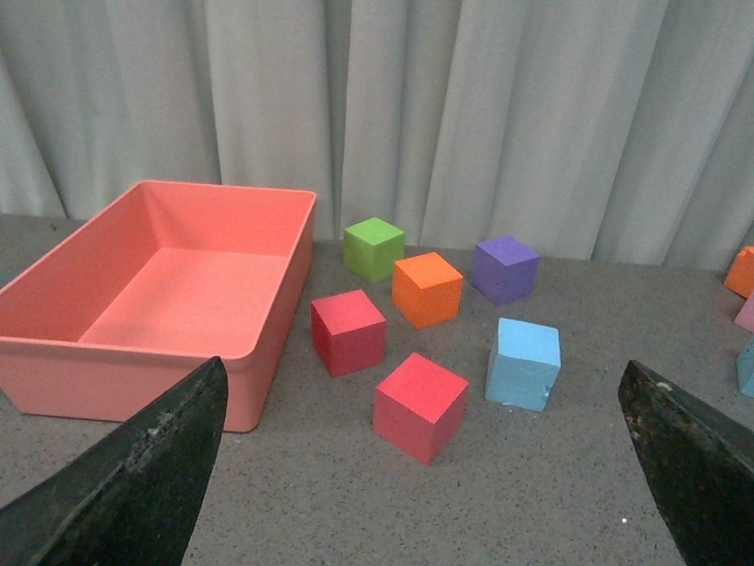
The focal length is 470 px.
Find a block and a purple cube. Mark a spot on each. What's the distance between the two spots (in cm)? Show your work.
Block: pixel (420, 401), depth ~ 39.3 cm
Purple cube: pixel (503, 268), depth ~ 58.5 cm
Gap across the image ~ 17.1 cm
Depth gap = 58.5 - 39.3 = 19.2 cm
Total distance = sqrt(gap across the image**2 + depth gap**2) = sqrt(17.1**2 + 19.2**2) = 25.7 cm
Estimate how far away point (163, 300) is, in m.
0.578
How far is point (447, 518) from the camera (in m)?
0.366
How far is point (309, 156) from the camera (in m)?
0.663
